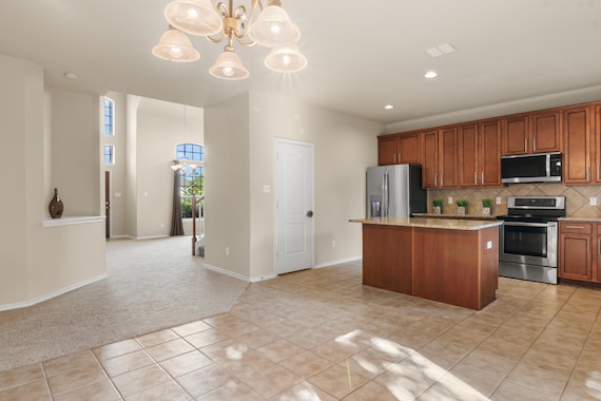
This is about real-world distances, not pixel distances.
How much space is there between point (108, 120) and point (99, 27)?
861 cm

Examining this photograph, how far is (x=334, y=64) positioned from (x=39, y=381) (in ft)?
12.8

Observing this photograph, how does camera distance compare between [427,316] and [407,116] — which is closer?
[427,316]

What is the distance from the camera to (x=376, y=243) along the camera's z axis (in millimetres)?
4382

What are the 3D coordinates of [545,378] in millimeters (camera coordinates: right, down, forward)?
(1641, 1189, 2123)

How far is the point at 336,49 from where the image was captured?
3455 millimetres

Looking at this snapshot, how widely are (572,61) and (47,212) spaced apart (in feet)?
23.0

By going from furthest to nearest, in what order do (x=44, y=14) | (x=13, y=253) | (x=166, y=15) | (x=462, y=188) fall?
(x=462, y=188) > (x=13, y=253) > (x=44, y=14) > (x=166, y=15)

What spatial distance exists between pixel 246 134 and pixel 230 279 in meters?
2.16

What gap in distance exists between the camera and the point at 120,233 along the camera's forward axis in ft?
34.0

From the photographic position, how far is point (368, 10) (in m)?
2.73

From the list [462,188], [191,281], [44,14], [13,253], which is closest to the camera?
[44,14]

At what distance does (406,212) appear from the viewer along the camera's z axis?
19.5 feet

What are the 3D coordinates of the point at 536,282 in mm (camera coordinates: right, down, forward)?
(3426, 1188, 4634)

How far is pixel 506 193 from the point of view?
5468 mm

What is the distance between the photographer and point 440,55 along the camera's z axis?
141 inches

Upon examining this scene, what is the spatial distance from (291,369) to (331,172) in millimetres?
4070

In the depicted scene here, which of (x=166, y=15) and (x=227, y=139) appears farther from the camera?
(x=227, y=139)

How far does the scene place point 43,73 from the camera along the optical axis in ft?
13.7

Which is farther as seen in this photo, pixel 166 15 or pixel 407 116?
pixel 407 116

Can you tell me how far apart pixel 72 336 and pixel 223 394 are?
71.3 inches

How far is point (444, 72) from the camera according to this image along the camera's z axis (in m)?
4.09

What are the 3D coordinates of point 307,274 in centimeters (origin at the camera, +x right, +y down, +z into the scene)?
(11, 119, 520)
